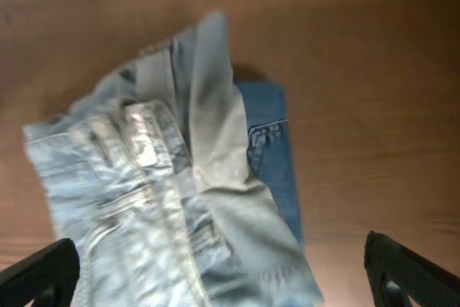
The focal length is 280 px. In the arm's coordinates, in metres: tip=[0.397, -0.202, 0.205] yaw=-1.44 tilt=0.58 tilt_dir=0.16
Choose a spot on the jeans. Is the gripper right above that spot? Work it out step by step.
Jeans: at (162, 196)
Where the gripper would land: (213, 221)
Gap right in the picture ≈ -0.041 m
Gap up in the picture ≈ 0.018 m
Picture right, in the arm's axes = (cos(yaw), sin(yaw)) = (cos(-1.44), sin(-1.44)) = (0.130, -0.991)
Picture up, in the arm's axes = (-sin(yaw), cos(yaw)) = (0.991, 0.130)
Move = gap right · picture right + gap up · picture up = -0.041 · (0.130, -0.991) + 0.018 · (0.991, 0.130) = (0.013, 0.043) m
New position = tip + move = (0.397, -0.202) + (0.013, 0.043) = (0.410, -0.159) m
Distance to move = √(0.013² + 0.043²) = 0.045 m
Lined up (within 0.02 m)? 0.045 ≥ 0.02, so no
